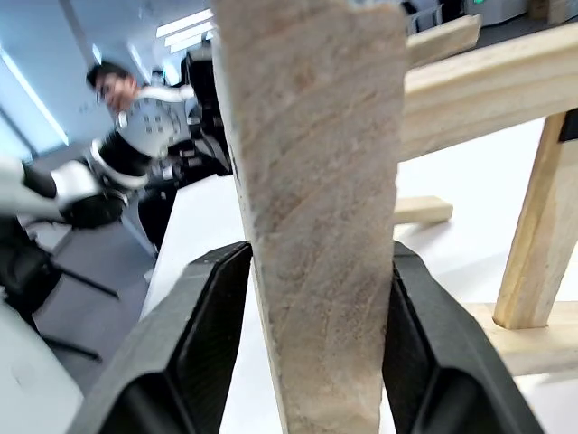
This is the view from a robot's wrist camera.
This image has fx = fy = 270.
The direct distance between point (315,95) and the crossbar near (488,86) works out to 5.9cm.
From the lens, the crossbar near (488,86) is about 8.1cm away.
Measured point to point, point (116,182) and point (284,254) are 36.7cm apart.
